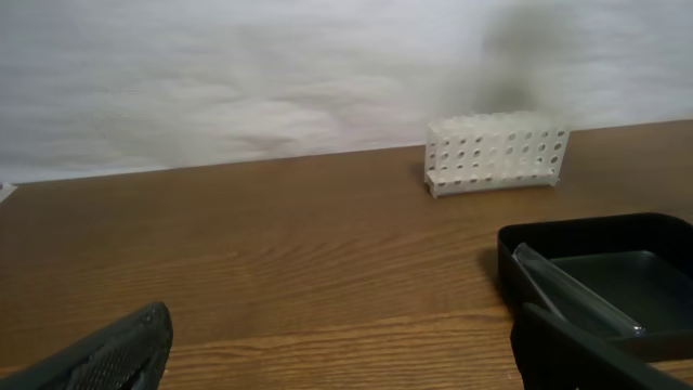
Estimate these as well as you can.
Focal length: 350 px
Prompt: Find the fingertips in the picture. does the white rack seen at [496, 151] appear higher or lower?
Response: higher

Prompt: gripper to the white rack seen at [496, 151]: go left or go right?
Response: right

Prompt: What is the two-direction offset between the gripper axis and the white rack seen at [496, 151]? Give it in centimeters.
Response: right 18.4 cm, down 8.0 cm

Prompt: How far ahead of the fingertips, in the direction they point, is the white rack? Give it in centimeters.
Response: 38.2 cm

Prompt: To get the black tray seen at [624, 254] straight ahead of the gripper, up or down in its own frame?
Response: down

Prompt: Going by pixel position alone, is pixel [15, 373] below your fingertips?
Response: yes

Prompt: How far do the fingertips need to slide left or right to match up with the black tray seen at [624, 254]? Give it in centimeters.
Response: right 28.1 cm

